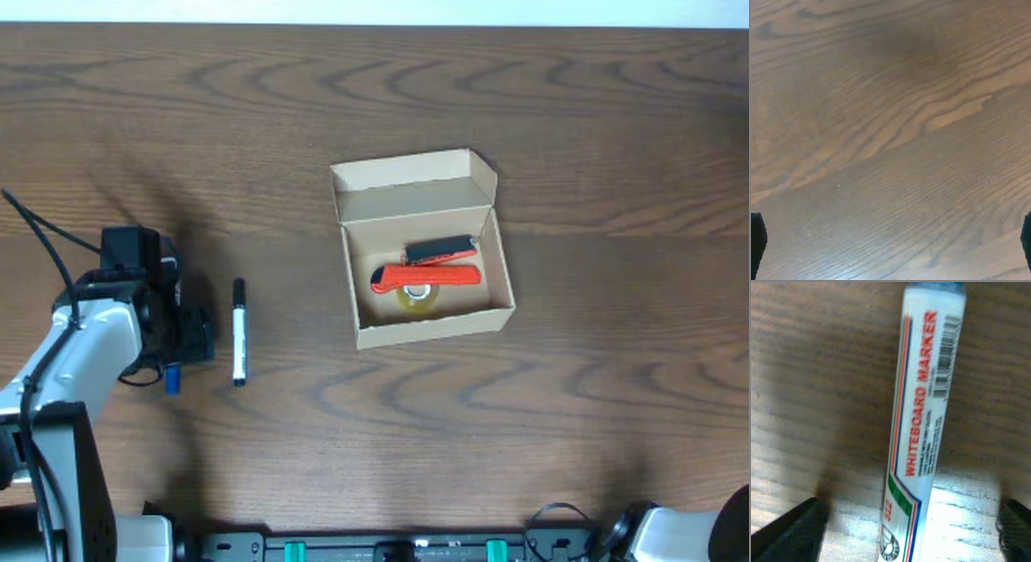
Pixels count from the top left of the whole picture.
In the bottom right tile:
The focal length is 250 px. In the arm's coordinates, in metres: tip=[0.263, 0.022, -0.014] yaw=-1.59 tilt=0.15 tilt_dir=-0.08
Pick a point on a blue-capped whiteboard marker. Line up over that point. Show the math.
Blue-capped whiteboard marker: pixel (921, 422)
Spot straight below the gripper: (909, 511)
Gap right in the image ≈ 0.003 m
Gap up in the image ≈ 0.040 m
Image right, in the arm's axes = (cos(yaw), sin(yaw)) = (cos(-1.59), sin(-1.59)) = (-0.019, -1.000)
Image up, in the arm's axes = (-sin(yaw), cos(yaw)) = (1.000, -0.019)
Move = gap right × image right + gap up × image up = 0.003 × (-0.019, -1.000) + 0.040 × (1.000, -0.019) = (0.040, -0.004) m
Goal = tip + move = (0.263, 0.022) + (0.040, -0.004) = (0.303, 0.018) m
Length of the move = √(0.040² + (-0.004)²) = 0.040 m
Lined up before moving (within 0.02 m)? 0.040 ≥ 0.02, so no
